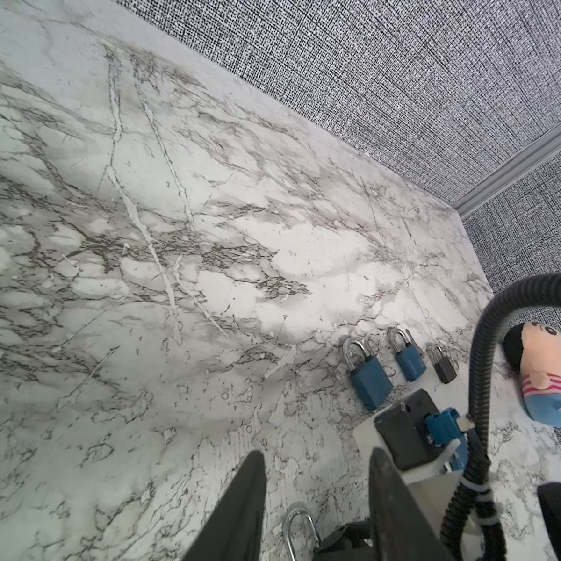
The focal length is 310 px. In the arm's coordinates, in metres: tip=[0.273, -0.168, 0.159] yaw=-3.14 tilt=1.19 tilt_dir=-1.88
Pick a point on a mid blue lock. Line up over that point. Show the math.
Mid blue lock: at (409, 359)
Spot straight below the gripper: (162, 500)
Offset right in the picture ≈ 0.254 m
Offset up in the picture ≈ 0.146 m
Picture right, in the arm's axes = (cos(yaw), sin(yaw)) = (cos(-3.14), sin(-3.14)) = (-1.000, -0.002)
Picture up, in the arm's axes = (-sin(yaw), cos(yaw)) = (0.002, -1.000)
Move = offset right × picture right + offset up × picture up = 0.254 × (-1.000, -0.002) + 0.146 × (0.002, -1.000) = (-0.254, -0.147) m
New position = tip + move = (0.273, -0.168) + (-0.254, -0.147) = (0.019, -0.315) m
Distance to move = √((-0.254)² + (-0.147)²) = 0.293 m
Lined up to begin with (within 0.02 m)? 0.293 ≥ 0.02, so no
